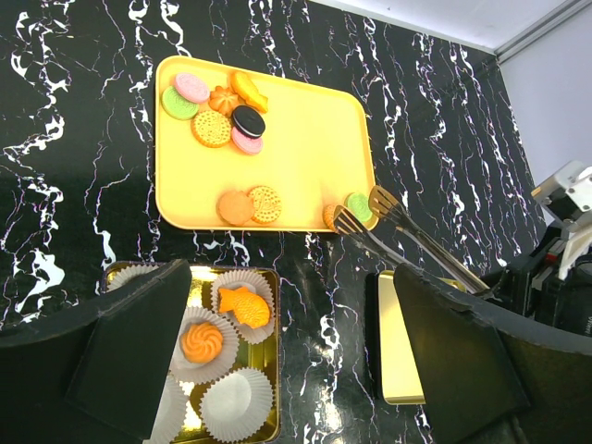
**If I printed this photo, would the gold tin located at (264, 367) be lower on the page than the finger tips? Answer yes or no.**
yes

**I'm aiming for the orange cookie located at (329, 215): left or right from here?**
right

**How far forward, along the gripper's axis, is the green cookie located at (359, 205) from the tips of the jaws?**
27.6 cm

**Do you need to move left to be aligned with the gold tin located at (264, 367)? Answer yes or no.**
yes

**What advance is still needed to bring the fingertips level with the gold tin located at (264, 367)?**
5.0 cm

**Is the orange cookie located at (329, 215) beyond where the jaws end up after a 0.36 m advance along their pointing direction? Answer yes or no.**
no

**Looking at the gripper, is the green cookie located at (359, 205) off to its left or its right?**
right

